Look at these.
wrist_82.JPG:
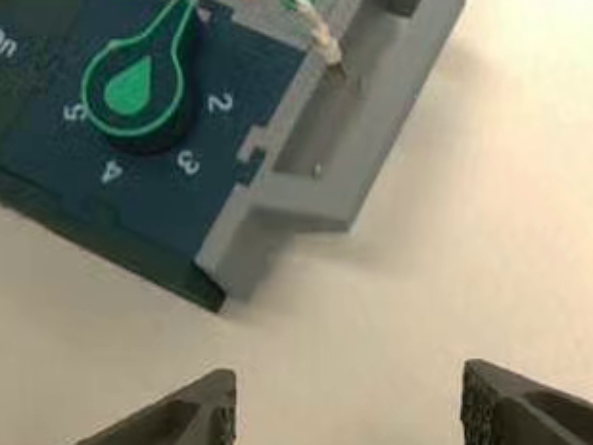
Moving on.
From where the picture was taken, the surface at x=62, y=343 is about 40.8 cm away.
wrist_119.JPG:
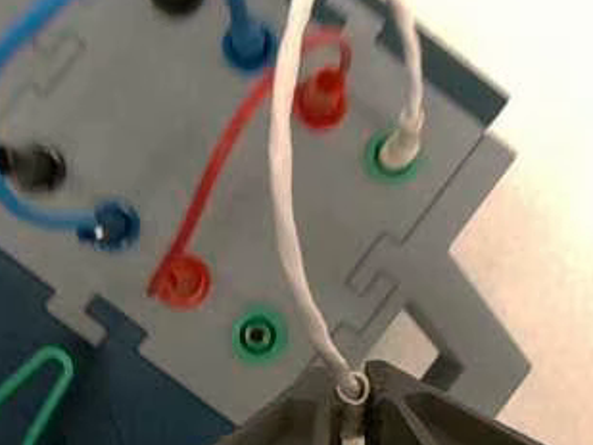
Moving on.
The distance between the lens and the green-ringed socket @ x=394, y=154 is 20.6 cm.
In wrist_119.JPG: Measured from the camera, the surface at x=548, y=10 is 30.1 cm away.
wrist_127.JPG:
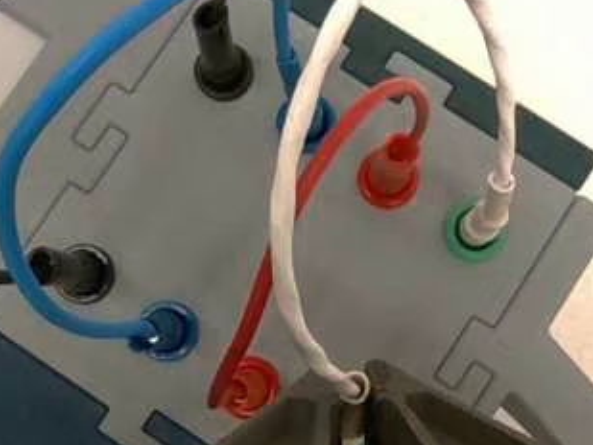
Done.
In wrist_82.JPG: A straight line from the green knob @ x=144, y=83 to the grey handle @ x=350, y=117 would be 8.9 cm long.
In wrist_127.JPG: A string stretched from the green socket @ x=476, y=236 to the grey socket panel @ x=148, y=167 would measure 7.6 cm.
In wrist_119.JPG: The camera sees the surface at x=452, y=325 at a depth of 20.9 cm.
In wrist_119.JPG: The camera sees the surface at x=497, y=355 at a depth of 20.9 cm.
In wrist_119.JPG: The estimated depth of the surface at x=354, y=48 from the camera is 20.9 cm.
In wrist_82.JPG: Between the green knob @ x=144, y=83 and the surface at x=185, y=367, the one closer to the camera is the green knob @ x=144, y=83.
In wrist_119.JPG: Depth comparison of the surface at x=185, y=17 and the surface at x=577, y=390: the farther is the surface at x=577, y=390.
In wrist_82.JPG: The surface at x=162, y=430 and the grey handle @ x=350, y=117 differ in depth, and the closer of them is the surface at x=162, y=430.
